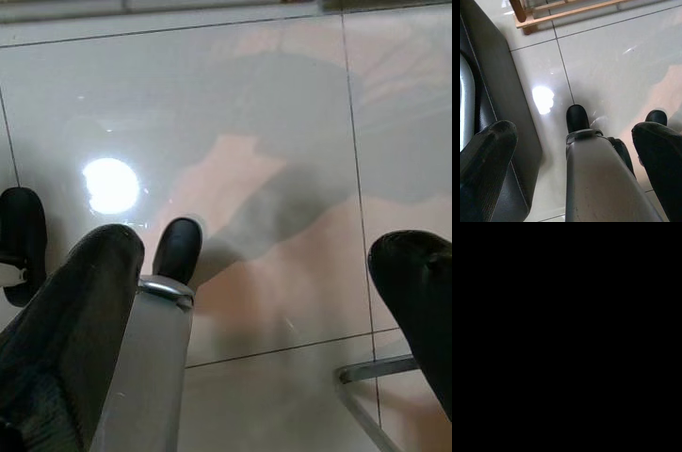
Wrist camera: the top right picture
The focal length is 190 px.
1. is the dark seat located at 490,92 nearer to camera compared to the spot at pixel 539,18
yes
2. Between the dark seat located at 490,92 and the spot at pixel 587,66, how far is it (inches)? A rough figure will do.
Just about 17in.
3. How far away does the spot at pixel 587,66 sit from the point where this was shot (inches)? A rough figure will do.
The depth is 25in.
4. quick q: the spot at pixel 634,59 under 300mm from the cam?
no
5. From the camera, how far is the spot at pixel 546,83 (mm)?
Its depth is about 624mm.
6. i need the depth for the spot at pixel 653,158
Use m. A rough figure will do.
Approximately 0.09m.
